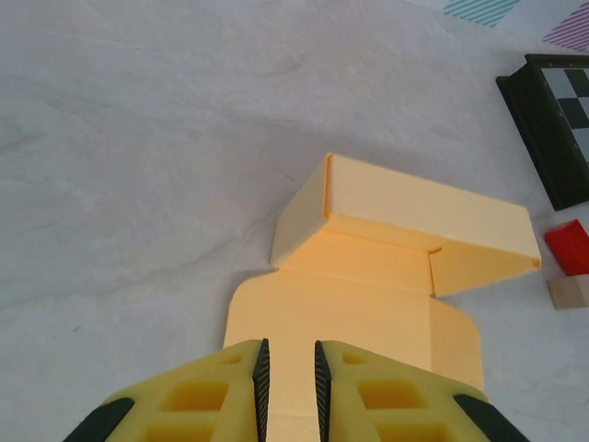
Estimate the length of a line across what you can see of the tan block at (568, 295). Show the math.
True size: about 3.1 cm
Opposite edges: (567, 277), (570, 309)
Size in pixels = sqrt((570 - 567)^2 + (309 - 277)^2) = 32 px
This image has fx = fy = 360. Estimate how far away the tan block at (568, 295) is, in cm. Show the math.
Depth = focal length * true size / size in pixels = 360 * 3.1 / 32 = 34.9 cm
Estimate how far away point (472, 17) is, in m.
0.470
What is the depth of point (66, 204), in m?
0.249
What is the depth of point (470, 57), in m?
0.448
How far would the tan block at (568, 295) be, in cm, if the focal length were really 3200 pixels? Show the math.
Depth = focal length * true size / size in pixels = 3200 * 3.1 / 32 = 310.0 cm
